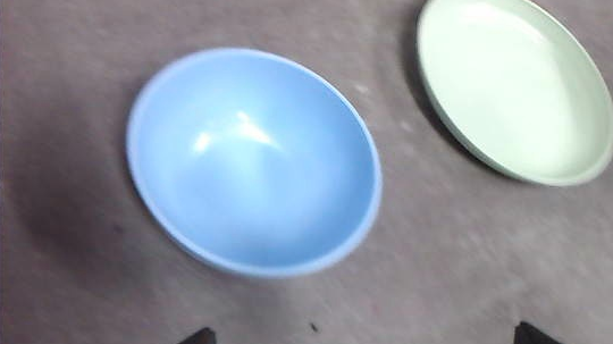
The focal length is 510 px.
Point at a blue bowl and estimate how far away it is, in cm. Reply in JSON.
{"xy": [253, 161], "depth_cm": 32.8}
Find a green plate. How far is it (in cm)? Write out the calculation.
Position in the image: (513, 84)
Edges: (429, 1), (600, 172)
Span in pixels = √((600 - 429)² + (172 - 1)²) = 242 px
Real span ≈ 20.6 cm
Distance = focal length · real span / span in pixels = 510 · 20.6 / 242 = 43.4 cm
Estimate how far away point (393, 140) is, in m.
0.395
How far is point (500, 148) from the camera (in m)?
0.432
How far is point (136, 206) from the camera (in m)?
0.300
